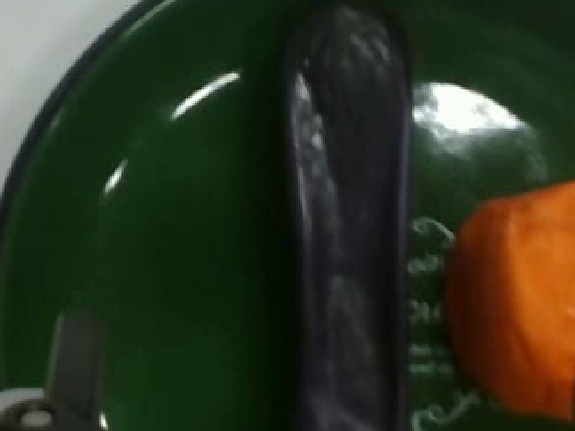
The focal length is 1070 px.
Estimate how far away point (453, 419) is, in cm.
29.5
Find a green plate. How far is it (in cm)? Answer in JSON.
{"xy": [146, 211], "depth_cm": 31.7}
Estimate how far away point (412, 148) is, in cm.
29.2
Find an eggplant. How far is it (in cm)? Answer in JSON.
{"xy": [346, 64], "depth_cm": 29.5}
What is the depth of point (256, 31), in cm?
32.2
